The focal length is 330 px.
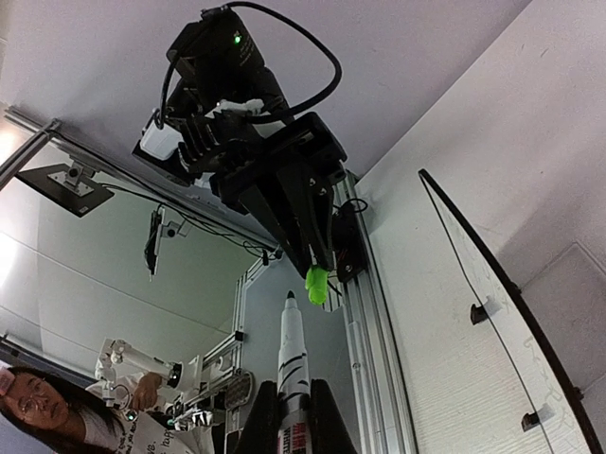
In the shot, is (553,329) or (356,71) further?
(356,71)

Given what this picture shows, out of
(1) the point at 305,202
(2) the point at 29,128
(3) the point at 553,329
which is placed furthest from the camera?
(2) the point at 29,128

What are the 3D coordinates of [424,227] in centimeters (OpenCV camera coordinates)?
(22.3, -0.2, 53.7)

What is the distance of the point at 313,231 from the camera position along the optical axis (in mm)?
227

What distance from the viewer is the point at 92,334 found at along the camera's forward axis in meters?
2.043

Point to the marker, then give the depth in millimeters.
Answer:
[293,350], 109 millimeters

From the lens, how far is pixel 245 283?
107.9 centimetres

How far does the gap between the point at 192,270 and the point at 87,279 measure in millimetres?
699

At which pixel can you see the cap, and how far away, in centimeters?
[317, 284], 21.1 centimeters

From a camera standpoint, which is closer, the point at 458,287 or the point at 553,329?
the point at 553,329

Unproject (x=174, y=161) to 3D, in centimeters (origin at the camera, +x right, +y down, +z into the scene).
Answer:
(-21.0, -11.7, 53.2)

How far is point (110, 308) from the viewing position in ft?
5.873

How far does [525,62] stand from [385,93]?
0.311 meters

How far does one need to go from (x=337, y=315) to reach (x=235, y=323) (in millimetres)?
500

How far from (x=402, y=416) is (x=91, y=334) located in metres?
2.425

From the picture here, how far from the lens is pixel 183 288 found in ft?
5.389

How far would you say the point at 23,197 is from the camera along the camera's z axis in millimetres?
1209

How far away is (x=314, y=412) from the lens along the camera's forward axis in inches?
3.18

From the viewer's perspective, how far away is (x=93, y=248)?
56.57 inches
